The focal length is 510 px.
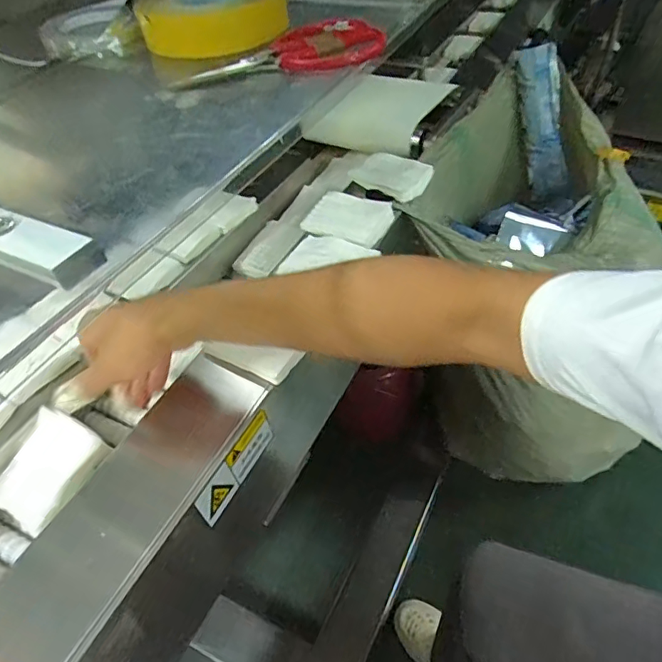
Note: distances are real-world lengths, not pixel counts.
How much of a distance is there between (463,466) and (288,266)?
2.662 ft

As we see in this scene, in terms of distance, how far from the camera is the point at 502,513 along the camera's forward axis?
1180 millimetres

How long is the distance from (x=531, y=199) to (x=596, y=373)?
955mm

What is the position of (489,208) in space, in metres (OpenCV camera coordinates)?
(0.364, -0.282, 1.160)

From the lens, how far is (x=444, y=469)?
1.209m

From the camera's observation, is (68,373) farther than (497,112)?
No

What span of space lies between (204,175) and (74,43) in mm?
316

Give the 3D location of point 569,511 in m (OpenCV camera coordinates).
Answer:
(0.535, 0.406, 1.124)

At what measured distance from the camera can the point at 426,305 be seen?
389 millimetres

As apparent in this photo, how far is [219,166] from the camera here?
356 mm

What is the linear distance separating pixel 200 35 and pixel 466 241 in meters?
0.424

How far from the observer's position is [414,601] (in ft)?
3.796

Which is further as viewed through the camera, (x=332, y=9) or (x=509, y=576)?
(x=509, y=576)

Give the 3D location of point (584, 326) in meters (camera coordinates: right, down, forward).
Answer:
(0.157, -0.003, 0.309)

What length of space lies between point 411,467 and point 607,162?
780 mm

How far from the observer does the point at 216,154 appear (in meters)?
0.366

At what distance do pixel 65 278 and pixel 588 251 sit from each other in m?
0.879

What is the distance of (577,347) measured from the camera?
0.312 meters

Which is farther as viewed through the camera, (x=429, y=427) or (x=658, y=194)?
(x=658, y=194)

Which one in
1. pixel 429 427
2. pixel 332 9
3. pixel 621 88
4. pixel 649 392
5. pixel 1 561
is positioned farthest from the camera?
pixel 621 88

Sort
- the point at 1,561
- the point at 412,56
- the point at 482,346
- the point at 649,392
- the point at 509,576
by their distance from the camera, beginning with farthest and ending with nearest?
the point at 412,56
the point at 509,576
the point at 1,561
the point at 482,346
the point at 649,392

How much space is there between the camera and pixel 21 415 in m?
0.527

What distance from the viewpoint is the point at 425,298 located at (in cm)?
38.7
